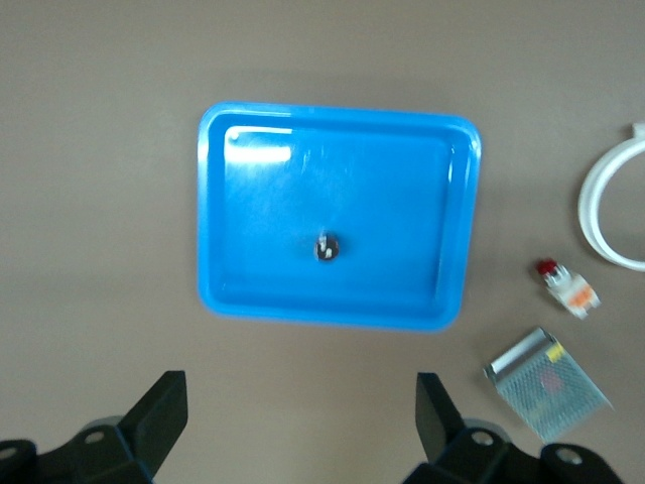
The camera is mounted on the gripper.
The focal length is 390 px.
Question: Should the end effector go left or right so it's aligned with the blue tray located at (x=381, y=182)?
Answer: Confirmed: right.

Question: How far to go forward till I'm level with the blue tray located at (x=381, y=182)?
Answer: About 340 millimetres along the axis.

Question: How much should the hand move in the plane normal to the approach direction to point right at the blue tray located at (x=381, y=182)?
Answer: You'd move 80 millimetres right and 114 millimetres up.

